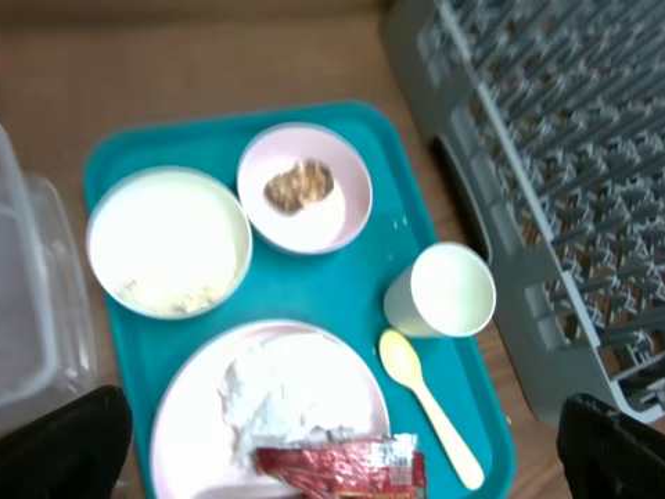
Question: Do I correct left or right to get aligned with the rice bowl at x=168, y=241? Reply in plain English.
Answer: Easy: left.

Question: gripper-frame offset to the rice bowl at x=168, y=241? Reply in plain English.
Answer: It's 5.9 inches left, 3.5 inches down and 10.8 inches forward.

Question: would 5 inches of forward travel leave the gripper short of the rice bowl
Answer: Yes

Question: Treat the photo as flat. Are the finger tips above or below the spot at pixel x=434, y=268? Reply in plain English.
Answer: The finger tips appear below the spot at pixel x=434, y=268 in the photo.

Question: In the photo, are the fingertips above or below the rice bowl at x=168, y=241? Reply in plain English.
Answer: The fingertips appear below the rice bowl at x=168, y=241 in the photo.

